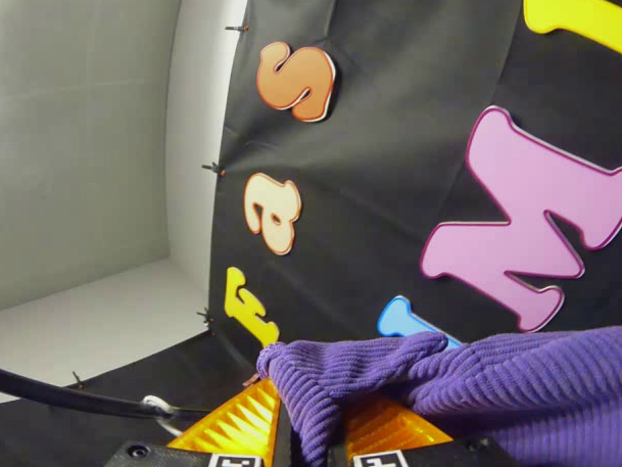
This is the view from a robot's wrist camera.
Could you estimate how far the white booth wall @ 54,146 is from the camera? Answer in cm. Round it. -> 160 cm
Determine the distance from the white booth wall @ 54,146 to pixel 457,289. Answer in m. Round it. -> 2.35 m
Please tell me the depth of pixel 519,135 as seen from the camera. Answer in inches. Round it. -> 15 in
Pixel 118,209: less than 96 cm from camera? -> no
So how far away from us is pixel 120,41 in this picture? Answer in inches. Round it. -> 62 in
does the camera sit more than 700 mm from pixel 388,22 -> no
